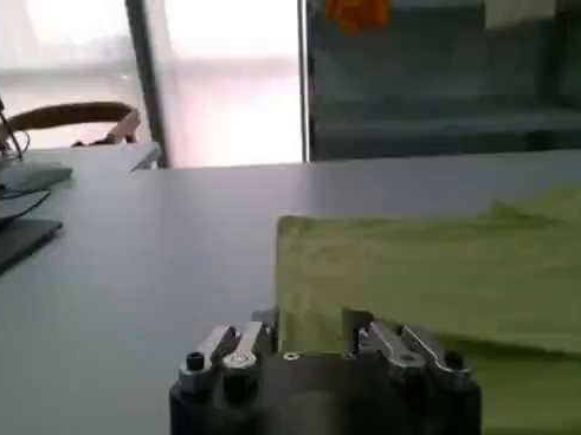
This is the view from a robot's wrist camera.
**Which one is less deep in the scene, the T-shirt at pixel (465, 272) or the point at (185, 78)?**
the T-shirt at pixel (465, 272)

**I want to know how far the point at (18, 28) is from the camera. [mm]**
approx. 1694 mm

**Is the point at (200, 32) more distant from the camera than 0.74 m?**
yep

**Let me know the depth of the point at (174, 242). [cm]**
approx. 46.6 cm

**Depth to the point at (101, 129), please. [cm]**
approx. 184.0 cm

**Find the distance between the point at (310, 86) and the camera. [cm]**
approx. 109.3 cm

